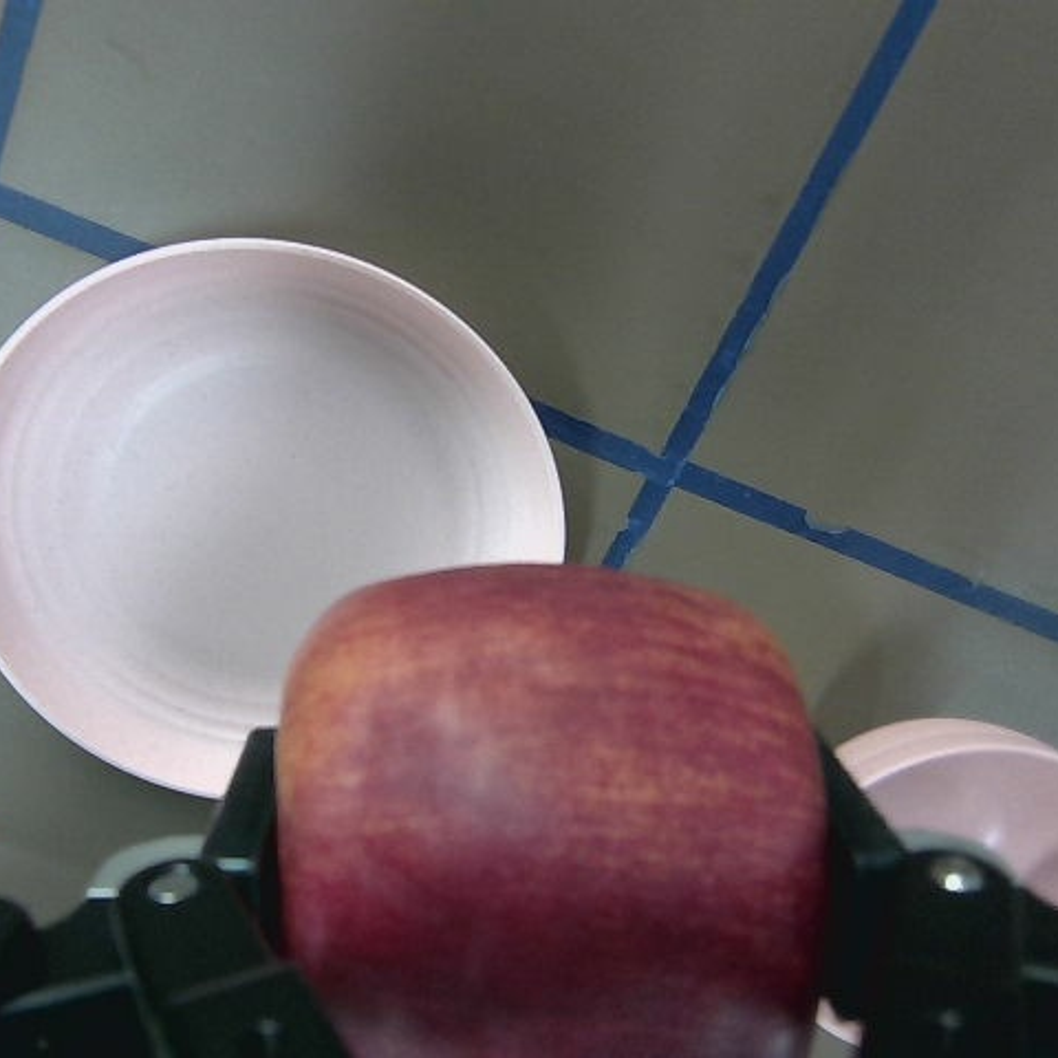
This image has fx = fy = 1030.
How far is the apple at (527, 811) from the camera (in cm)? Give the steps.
Physical span ≈ 6.5 cm
Edges: (278, 811), (823, 811)
Span in pixels = 823 − 278 = 545 px
Depth = focal length × physical span / span in pixels = 1030 × 6.5 / 545 = 12.3 cm
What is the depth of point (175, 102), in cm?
30.8
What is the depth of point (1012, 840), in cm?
38.4
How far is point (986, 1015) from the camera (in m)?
0.081
